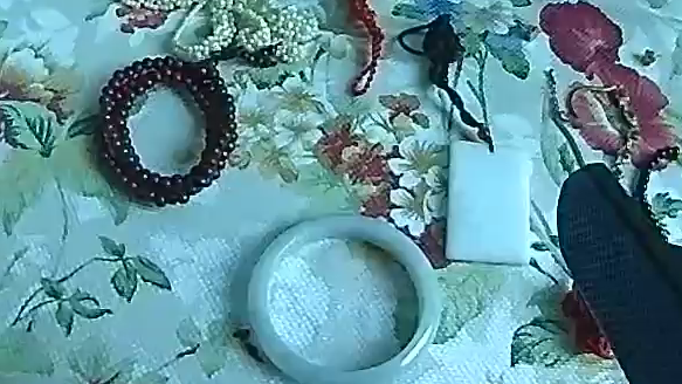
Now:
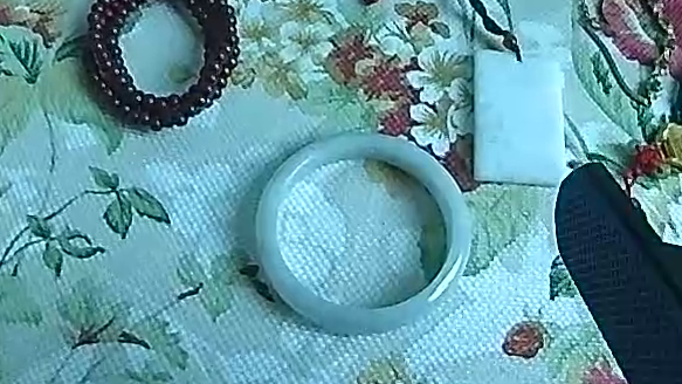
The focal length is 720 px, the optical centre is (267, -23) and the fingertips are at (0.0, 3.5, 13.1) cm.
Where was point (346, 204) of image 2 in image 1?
[329, 278]
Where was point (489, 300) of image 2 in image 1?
[455, 365]
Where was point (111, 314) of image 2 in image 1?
[117, 369]
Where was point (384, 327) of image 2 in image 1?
out of view
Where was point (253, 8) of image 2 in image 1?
[250, 96]
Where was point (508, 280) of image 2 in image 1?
[473, 348]
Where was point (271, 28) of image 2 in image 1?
[267, 115]
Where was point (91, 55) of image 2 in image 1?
[102, 134]
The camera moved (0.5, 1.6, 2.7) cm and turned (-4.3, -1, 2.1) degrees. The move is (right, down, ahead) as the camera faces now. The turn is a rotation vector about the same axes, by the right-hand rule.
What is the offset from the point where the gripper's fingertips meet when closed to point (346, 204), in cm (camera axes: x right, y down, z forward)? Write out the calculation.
Same point in image 1: (329, 278)
Lens distortion: too large to triangulate
Depth by eye: about 23.2 cm
Right of the camera: about 2.6 cm
Down from the camera: about 7.6 cm
From the fingertips = (right, down, depth) - fingertips = (2.6, 7.6, 23.2) - (0.0, 3.5, 13.1) = (2.6, 4.1, 10.1) cm
Between the fingers? no
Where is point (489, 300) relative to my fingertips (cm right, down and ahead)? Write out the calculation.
Same point in image 1: (455, 365)
Lens distortion: too large to triangulate
Depth by eye: about 20.9 cm
Right of the camera: about 7.2 cm
Down from the camera: about 10.5 cm
From the fingertips = (right, down, depth) - fingertips = (7.2, 10.5, 20.9) - (0.0, 3.5, 13.1) = (7.2, 7.0, 7.8) cm
Between the fingers? no
